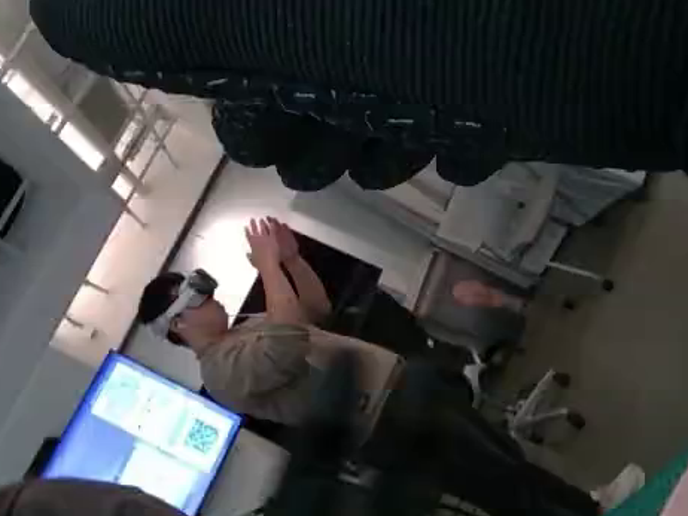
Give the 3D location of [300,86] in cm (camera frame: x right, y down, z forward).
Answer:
(-0.6, -2.5, 8.6)

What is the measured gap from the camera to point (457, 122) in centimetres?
8.1

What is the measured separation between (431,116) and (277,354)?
1.254 m

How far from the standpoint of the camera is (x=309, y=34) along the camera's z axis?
82 millimetres

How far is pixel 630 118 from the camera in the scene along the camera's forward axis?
7.2 cm

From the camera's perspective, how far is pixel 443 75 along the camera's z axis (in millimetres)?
78

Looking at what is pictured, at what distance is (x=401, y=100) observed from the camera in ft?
0.268

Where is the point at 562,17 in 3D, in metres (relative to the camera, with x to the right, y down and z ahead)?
(0.025, -0.028, 0.071)

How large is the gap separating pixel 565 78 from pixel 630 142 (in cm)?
1.1

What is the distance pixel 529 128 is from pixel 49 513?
0.794m

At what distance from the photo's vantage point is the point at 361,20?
79 mm

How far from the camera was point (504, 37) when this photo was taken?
0.242 feet

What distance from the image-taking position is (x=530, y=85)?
0.245 feet

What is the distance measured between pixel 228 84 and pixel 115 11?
2.0 centimetres

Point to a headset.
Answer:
(198,286)
